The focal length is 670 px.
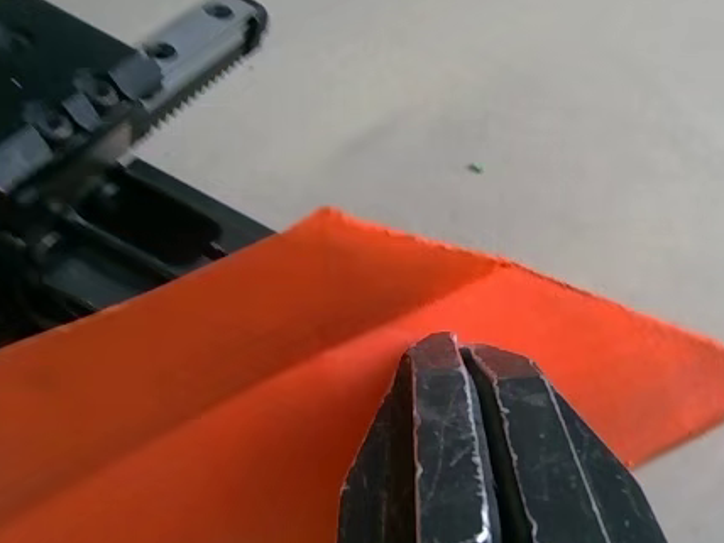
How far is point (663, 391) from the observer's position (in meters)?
0.108

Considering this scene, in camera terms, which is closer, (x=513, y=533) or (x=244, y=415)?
(x=513, y=533)

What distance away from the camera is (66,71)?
11.7cm

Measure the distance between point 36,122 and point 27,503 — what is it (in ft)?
0.195

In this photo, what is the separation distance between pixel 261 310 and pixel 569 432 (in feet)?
0.186

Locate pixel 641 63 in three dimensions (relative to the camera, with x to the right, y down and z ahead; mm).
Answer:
(77, -58, 177)

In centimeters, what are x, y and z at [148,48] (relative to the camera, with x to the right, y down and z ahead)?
(-4.2, -4.4, 13.5)

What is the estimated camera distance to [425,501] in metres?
0.061

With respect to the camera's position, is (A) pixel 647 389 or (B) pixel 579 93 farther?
(B) pixel 579 93

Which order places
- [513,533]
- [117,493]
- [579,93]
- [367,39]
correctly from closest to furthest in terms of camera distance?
[513,533] < [117,493] < [579,93] < [367,39]

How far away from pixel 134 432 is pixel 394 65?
0.140 m

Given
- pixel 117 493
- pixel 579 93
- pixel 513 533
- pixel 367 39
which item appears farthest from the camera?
pixel 367 39

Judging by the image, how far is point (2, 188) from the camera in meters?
0.105

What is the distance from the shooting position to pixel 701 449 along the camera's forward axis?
105 mm

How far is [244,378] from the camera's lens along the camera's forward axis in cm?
10.9

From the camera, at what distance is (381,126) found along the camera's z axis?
0.190 m

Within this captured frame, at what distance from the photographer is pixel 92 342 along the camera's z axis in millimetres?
108

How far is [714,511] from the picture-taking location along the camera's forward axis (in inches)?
3.90

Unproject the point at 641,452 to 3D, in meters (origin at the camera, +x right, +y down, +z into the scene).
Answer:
(0.046, 0.030, 0.104)

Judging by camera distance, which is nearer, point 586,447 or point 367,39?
point 586,447

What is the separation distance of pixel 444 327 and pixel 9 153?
0.243ft

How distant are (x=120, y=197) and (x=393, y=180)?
7.1 centimetres
